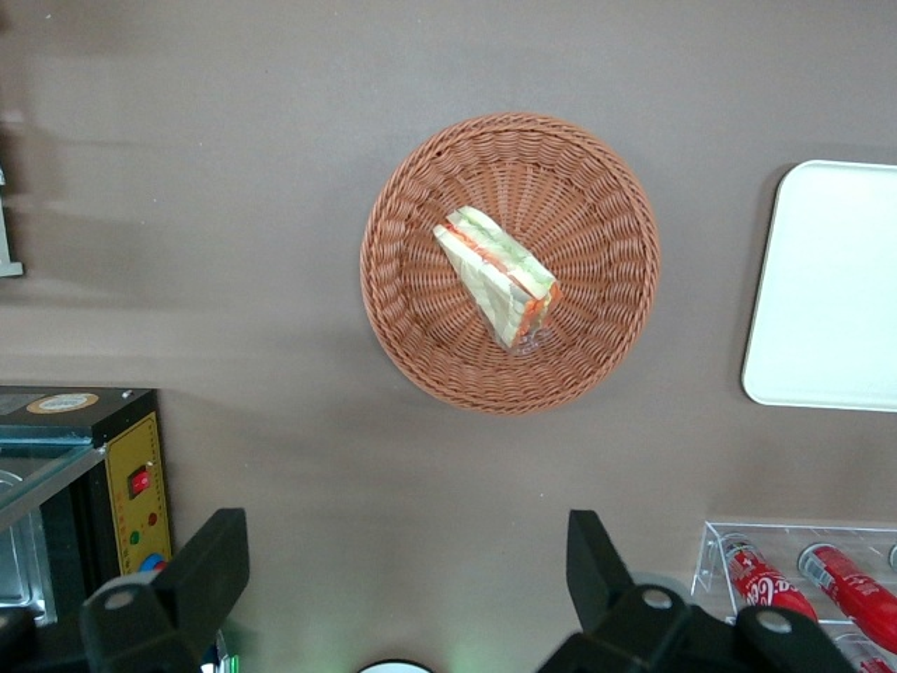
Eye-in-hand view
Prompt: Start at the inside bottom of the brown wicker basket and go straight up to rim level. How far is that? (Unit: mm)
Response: 45

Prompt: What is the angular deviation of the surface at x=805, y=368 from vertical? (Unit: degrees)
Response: 89

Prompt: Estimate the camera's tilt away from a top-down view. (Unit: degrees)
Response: 12

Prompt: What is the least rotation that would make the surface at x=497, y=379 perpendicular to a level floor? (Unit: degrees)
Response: 39

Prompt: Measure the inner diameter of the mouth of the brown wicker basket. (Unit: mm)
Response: 274

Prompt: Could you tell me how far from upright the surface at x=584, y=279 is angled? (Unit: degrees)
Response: 87

